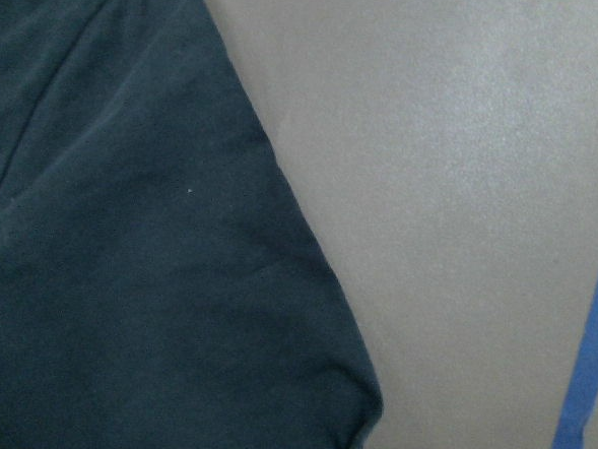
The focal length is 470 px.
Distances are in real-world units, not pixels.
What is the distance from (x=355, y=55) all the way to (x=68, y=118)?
120 mm

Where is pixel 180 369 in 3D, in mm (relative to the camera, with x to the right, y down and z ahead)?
(-44, 54, 175)

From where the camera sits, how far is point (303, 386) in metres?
0.169

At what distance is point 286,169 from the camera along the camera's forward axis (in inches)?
7.33

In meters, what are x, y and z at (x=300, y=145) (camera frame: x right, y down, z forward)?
(0.000, -0.031, 0.187)

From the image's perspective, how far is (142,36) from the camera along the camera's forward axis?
0.647ft

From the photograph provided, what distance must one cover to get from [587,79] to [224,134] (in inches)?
5.71

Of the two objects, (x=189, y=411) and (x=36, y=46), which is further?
(x=36, y=46)

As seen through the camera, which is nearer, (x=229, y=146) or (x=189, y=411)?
(x=189, y=411)

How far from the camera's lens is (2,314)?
0.183 m

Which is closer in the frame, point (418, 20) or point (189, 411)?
point (189, 411)

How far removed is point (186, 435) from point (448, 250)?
0.384 feet

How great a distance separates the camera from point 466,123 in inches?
7.20

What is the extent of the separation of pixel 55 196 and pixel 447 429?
0.561 feet

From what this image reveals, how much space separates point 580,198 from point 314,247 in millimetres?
102

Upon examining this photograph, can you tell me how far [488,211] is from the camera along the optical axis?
6.95 inches

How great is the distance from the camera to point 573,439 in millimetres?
160

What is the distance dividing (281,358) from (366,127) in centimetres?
9.4

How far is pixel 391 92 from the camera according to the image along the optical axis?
0.615ft

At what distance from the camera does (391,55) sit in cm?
19.0

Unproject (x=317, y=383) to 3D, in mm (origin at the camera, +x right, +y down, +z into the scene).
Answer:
(7, 57, 169)
